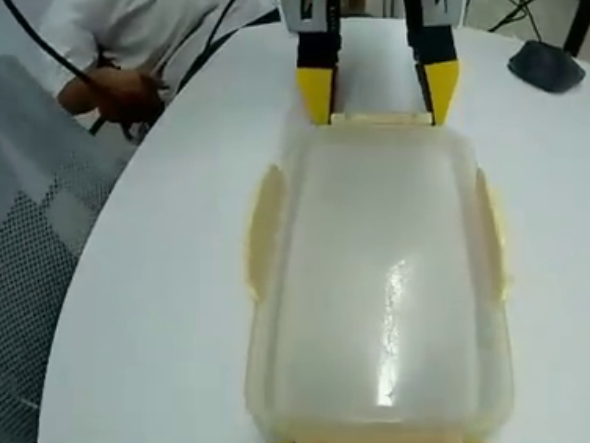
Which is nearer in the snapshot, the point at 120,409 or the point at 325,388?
the point at 325,388

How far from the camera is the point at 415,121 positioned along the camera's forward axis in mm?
197

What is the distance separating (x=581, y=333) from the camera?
0.11 meters

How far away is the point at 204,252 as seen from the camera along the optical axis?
177 mm

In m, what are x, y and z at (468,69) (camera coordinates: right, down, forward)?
(0.146, -0.148, 0.251)

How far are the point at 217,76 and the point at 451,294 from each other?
11.44 inches

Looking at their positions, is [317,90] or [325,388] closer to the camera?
[325,388]

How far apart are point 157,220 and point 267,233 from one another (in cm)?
8.4

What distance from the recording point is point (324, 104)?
19.7 cm

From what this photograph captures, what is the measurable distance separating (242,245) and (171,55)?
2.108ft

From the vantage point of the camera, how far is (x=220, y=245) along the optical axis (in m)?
0.18

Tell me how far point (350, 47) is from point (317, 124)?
14.2 cm

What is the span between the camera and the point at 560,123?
0.648 ft

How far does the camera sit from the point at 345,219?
6.24 inches

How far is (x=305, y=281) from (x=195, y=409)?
7.8 centimetres

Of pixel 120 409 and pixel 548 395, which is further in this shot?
pixel 120 409

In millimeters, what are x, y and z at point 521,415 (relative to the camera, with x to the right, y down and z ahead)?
(93, 80, 96)

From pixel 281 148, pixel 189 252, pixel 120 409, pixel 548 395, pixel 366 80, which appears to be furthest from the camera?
pixel 366 80

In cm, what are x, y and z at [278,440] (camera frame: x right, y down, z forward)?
(-1.1, 8.5, 11.0)

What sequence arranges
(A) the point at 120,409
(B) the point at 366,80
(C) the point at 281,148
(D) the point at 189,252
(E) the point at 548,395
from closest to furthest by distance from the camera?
(E) the point at 548,395, (A) the point at 120,409, (D) the point at 189,252, (C) the point at 281,148, (B) the point at 366,80

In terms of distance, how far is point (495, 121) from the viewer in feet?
0.67

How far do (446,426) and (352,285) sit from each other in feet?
0.23

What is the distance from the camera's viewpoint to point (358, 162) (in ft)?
0.60
